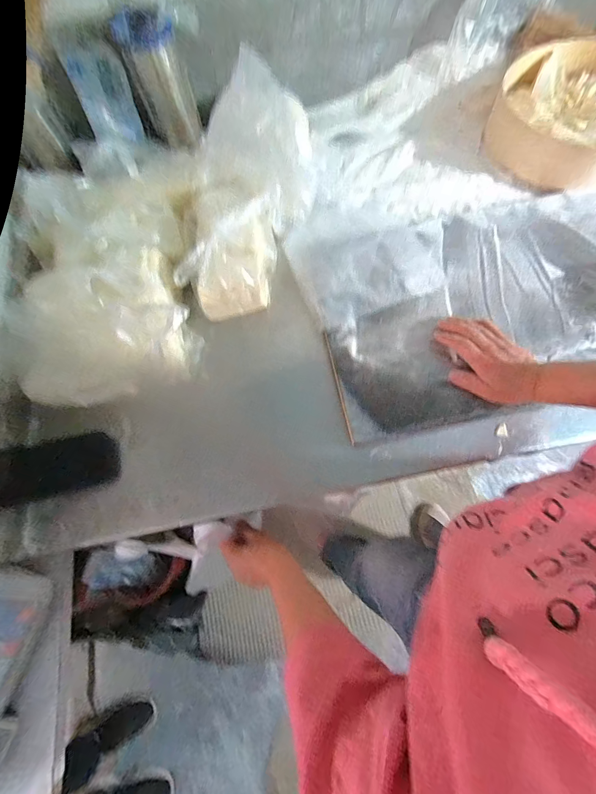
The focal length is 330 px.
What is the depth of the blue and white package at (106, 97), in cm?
57.9
